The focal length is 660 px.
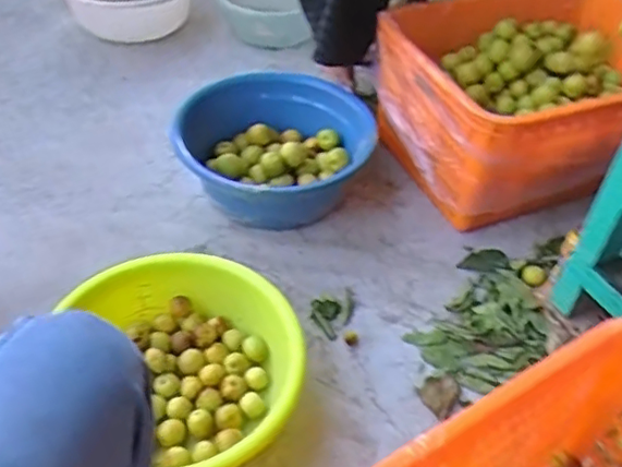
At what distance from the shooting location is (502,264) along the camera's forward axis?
1114 mm

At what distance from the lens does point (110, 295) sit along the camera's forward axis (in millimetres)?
931

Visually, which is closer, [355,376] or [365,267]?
[355,376]

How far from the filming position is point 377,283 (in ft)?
3.48

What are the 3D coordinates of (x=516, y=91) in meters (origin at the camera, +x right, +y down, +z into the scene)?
(0.384, -0.265, 1.238)

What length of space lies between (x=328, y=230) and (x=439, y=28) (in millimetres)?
461

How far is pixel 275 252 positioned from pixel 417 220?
10.68 inches

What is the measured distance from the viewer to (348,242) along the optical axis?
114.3cm

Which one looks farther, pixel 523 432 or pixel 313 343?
pixel 313 343

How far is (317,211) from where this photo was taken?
1.14 metres

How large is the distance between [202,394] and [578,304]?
51.7 centimetres

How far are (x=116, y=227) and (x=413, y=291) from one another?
501 millimetres

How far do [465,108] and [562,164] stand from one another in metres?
0.22

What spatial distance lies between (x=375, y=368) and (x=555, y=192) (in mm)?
473

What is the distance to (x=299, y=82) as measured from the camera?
1.28 m

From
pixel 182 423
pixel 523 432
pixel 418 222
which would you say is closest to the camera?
pixel 523 432

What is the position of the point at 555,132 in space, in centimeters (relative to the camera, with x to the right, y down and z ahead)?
(39.0, -16.1, 106.2)

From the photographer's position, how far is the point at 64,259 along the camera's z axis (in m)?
1.10

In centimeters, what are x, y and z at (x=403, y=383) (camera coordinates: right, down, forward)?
(13.4, 21.6, 95.9)

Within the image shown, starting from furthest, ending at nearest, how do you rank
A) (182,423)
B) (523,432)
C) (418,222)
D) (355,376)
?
(418,222)
(355,376)
(182,423)
(523,432)

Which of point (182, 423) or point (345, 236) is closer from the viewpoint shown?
point (182, 423)

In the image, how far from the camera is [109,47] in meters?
1.71

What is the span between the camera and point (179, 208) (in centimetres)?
117.5
